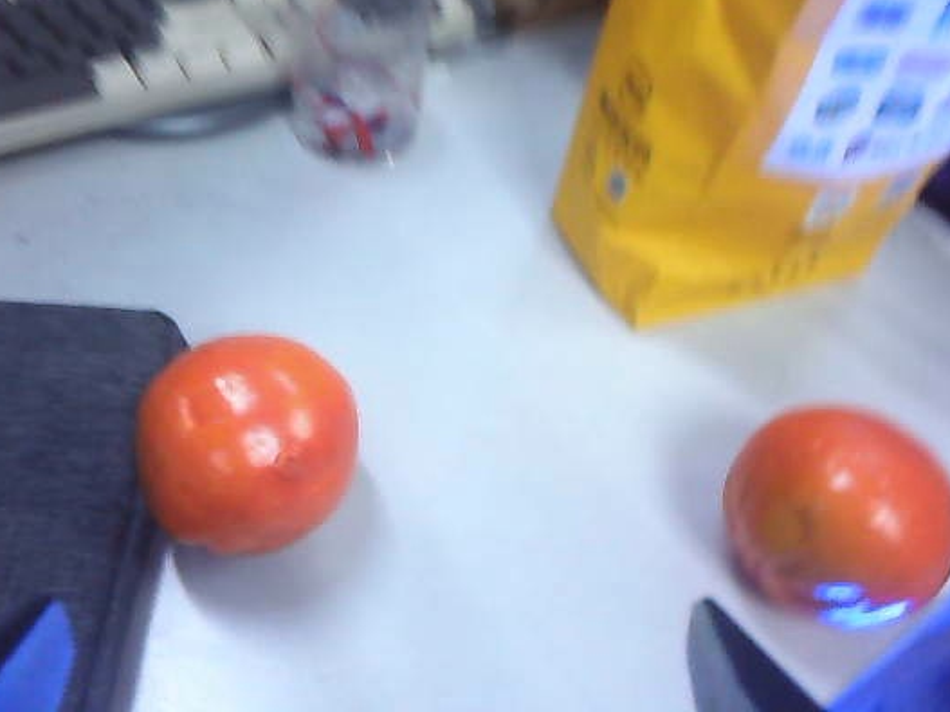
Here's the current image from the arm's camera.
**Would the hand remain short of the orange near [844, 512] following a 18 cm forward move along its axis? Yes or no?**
No

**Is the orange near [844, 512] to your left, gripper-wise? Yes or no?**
No

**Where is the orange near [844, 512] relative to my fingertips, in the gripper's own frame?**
13.4 cm to the right / 11.5 cm down / 13.3 cm forward

